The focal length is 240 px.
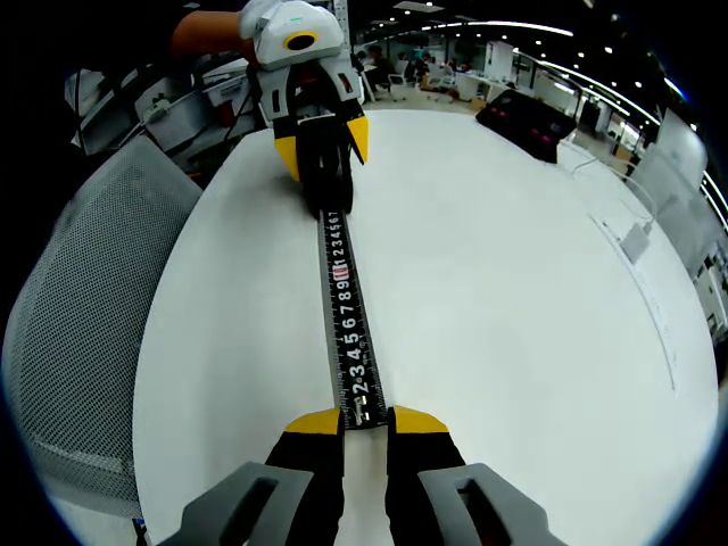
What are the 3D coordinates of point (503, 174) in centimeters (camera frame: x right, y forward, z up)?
(18.6, 26.5, 15.8)

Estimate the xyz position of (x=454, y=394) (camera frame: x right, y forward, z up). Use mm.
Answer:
(51, 125, -61)

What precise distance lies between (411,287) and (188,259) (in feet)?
0.736

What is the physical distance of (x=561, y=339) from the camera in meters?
0.135

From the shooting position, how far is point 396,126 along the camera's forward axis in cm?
38.3

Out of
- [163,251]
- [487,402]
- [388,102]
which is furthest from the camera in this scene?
[388,102]

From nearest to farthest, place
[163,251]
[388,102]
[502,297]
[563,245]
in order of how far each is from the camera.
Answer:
1. [502,297]
2. [563,245]
3. [163,251]
4. [388,102]

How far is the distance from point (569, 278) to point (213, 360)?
0.993 ft

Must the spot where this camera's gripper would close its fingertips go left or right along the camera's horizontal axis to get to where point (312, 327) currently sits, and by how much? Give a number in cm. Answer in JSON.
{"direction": "left", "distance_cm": 4.0}

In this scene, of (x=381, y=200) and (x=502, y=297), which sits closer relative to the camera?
(x=502, y=297)

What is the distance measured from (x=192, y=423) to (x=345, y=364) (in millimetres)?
119

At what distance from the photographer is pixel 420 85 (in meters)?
3.263

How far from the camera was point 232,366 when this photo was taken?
0.140 m

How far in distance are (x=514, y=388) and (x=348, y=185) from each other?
0.207 meters

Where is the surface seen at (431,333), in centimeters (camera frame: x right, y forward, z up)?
(4.1, 14.8, -2.8)

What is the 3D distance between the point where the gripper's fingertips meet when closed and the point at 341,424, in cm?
3.7

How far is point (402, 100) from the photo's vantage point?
2.842 metres

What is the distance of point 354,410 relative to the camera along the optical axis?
114mm

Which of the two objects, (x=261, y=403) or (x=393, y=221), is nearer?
(x=261, y=403)

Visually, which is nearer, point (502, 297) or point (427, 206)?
point (502, 297)

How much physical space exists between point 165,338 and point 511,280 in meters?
0.290

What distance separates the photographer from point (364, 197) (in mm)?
239

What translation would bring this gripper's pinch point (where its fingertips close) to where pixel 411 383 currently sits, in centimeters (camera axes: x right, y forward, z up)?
(2.1, 0.6, 0.7)

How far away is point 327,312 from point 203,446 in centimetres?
13.1

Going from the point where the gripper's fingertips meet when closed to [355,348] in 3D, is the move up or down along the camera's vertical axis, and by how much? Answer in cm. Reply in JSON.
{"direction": "up", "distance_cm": 2.8}

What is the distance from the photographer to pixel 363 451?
0.110 meters

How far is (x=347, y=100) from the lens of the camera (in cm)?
17.9
